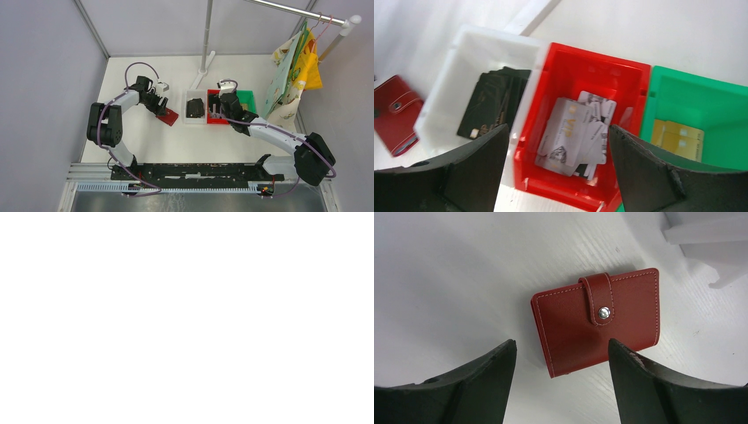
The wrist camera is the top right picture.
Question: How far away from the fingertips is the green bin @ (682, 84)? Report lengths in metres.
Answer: about 0.164 metres

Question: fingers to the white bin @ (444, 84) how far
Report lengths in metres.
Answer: about 0.165 metres

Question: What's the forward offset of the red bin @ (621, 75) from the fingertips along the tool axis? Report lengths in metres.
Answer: about 0.099 metres

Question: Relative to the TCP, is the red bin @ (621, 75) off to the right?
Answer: yes

